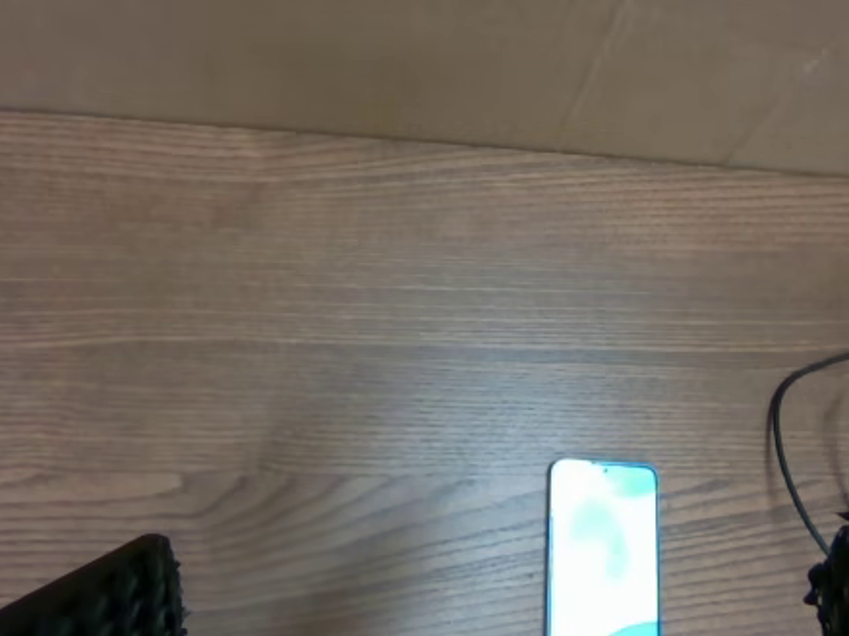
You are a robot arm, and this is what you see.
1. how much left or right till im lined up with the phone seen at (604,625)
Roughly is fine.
right 79 mm
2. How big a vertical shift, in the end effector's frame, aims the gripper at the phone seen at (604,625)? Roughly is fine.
down 267 mm
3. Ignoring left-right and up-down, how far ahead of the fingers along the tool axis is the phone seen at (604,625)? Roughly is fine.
~214 mm
